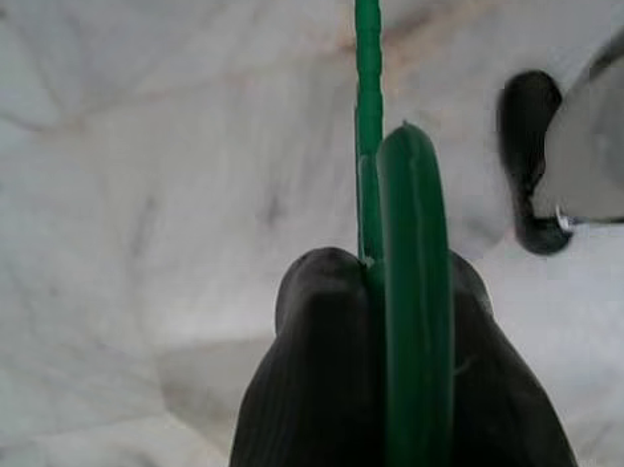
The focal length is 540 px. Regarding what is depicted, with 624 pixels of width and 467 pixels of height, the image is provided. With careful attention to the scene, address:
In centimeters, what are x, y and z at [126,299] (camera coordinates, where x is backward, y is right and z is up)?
(-70.2, -23.8, -8.5)

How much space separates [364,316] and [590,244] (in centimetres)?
58.6

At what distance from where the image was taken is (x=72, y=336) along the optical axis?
73.8cm

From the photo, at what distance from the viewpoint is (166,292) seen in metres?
0.686

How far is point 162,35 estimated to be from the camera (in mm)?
629

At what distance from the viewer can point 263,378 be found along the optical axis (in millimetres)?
67

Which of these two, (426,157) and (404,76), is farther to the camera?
(404,76)

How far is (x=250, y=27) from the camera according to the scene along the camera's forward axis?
606 millimetres

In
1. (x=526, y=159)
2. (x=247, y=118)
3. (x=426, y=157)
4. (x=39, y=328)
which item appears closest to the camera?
(x=426, y=157)

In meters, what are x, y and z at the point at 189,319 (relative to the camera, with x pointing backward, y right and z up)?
(-0.685, -0.155, -0.108)

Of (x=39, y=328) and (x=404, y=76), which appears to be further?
(x=39, y=328)

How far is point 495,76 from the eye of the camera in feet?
1.842

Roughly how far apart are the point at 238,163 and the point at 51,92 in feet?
0.841

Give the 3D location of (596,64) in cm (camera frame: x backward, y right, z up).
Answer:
(-27.5, 15.1, 9.0)

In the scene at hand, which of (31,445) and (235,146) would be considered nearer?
(235,146)

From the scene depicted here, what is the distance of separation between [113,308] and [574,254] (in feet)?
1.868

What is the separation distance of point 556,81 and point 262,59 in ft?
1.054

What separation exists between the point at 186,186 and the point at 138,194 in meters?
0.065

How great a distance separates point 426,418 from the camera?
2.23 inches

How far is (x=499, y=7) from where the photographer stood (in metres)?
0.548

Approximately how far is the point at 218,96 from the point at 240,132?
49 millimetres

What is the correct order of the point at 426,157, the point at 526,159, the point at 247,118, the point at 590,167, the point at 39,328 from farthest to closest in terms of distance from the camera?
the point at 39,328, the point at 247,118, the point at 526,159, the point at 590,167, the point at 426,157

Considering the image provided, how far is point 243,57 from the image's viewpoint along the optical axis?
614 mm
